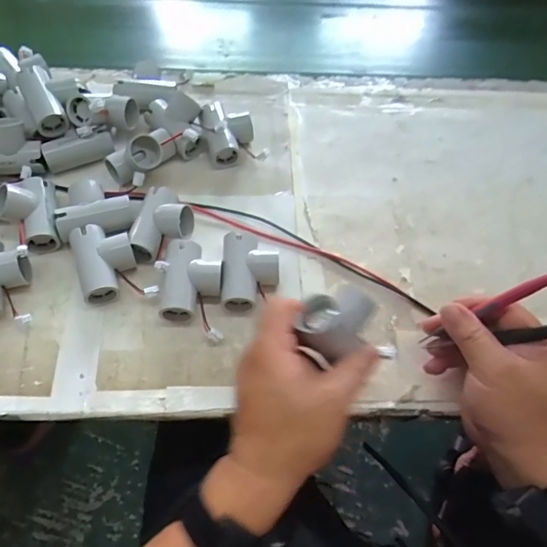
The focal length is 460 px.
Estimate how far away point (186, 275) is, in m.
0.422
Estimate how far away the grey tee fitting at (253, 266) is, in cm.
44.2
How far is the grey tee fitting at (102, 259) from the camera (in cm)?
44.1
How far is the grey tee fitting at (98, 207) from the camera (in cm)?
46.9
